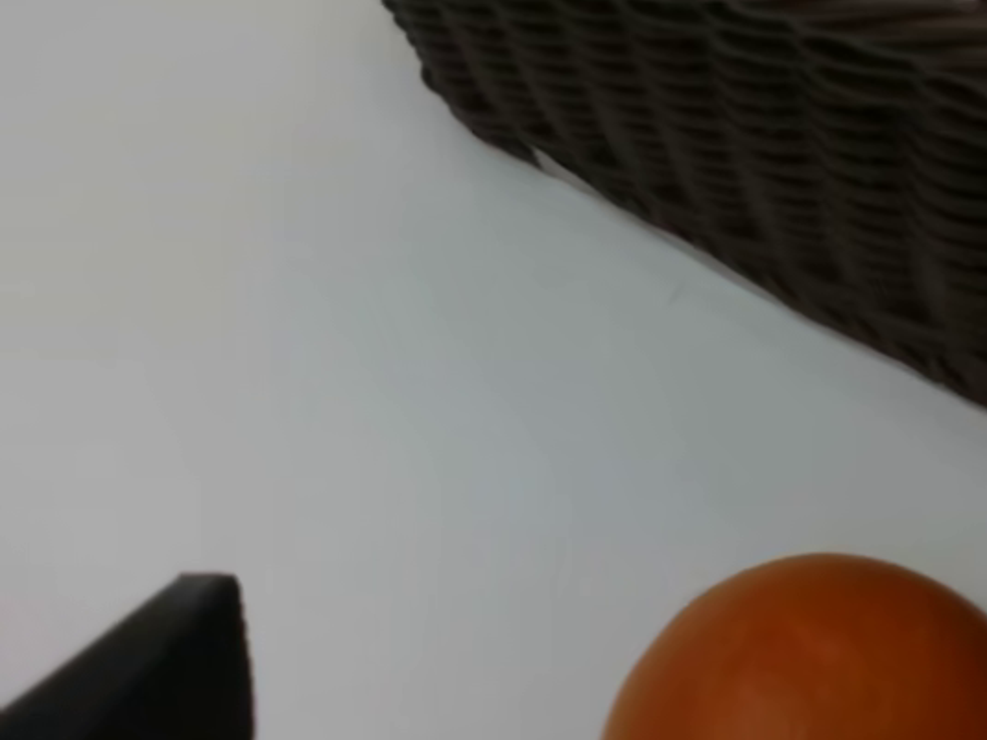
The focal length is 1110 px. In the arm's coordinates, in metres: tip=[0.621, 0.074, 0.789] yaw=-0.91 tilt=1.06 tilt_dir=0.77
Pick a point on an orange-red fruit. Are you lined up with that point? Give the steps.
Orange-red fruit: at (814, 672)
Where the gripper would land if lowered vertically: (667, 718)
Error right in the image ≈ 0.019 m
Error up in the image ≈ 0.003 m
Image right, in the arm's axes = (cos(yaw), sin(yaw)) = (cos(-0.91), sin(-0.91)) = (0.614, -0.790)
Image up, in the arm's axes = (-sin(yaw), cos(yaw)) = (0.790, 0.614)
Move = error right × image right + error up × image up = 0.019 × (0.614, -0.790) + 0.003 × (0.790, 0.614) = (0.014, -0.013) m
Goal = tip + move = (0.621, 0.074) + (0.014, -0.013) = (0.635, 0.061) m
Distance to move = √(0.014² + (-0.013)²) = 0.019 m
Lined up (within 0.02 m)? 0.019 < 0.02, so yes
